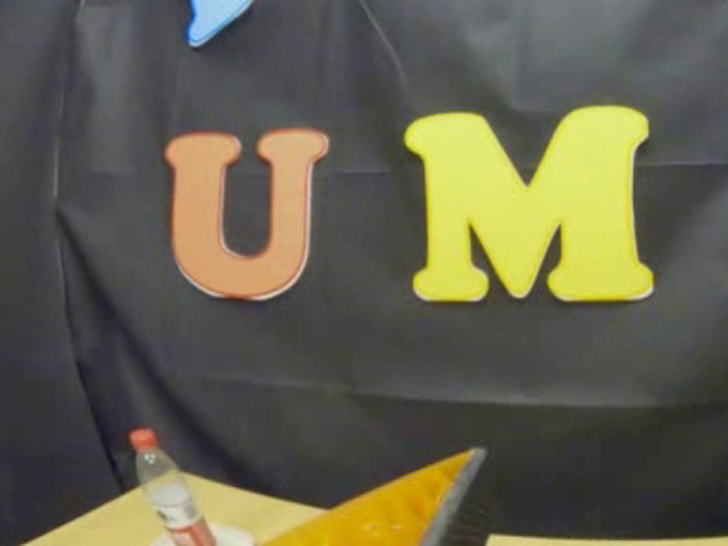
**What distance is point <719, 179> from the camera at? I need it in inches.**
~27.5 inches

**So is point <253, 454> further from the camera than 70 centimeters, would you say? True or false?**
True

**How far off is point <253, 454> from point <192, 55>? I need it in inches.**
~31.2 inches

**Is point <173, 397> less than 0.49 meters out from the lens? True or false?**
False

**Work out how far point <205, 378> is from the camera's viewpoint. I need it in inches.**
~41.2 inches

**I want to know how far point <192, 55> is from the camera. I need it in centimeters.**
~106.1 centimeters

